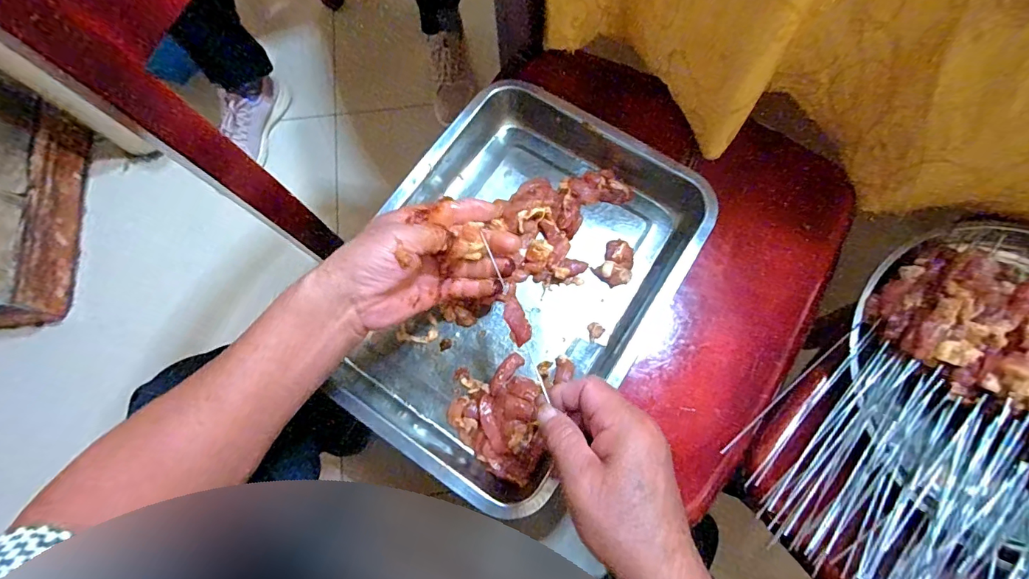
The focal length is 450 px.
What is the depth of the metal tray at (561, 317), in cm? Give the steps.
Edges: (608, 123), (403, 454)
Real size ≈ 36.1 cm
Size in the image = √((608 - 403)² + (454 - 123)²) = 389 px
Depth = focal length × real size / size in the image = 450 × 36.1 / 389 = 41.8 cm
